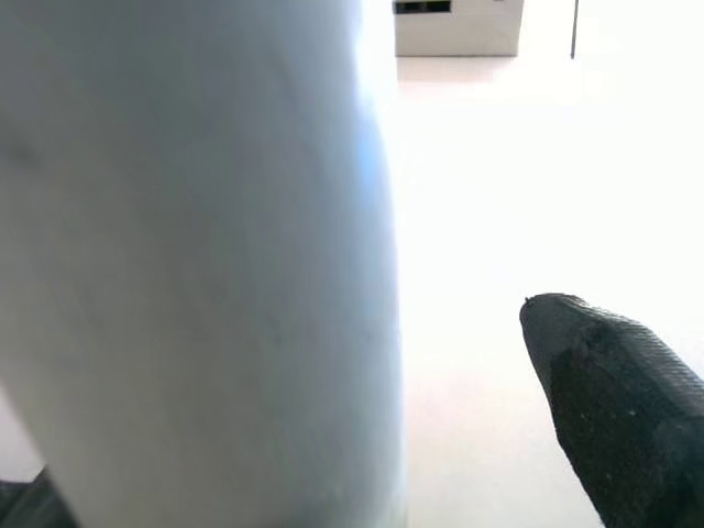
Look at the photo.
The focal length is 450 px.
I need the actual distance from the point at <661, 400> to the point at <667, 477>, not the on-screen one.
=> approx. 1.0cm
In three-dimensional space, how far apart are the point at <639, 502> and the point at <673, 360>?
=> approx. 2.0cm
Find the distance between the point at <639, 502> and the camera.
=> approx. 6.2cm
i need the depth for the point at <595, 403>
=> approx. 7.1cm
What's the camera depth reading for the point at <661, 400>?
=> approx. 6.1cm
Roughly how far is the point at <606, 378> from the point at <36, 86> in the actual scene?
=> approx. 10.2cm
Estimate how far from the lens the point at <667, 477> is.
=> approx. 5.8cm
